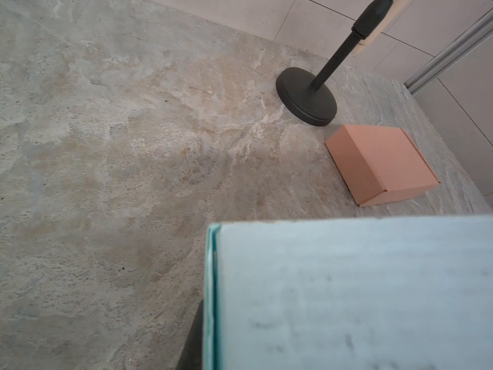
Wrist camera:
If the image were rotated 180 degrees, which side would the box located at (x=387, y=172) be on, right or left? -> left
Turning the picture 90 degrees anticlockwise into portrait, which half would hold the box located at (x=387, y=172), the bottom or top? -> top
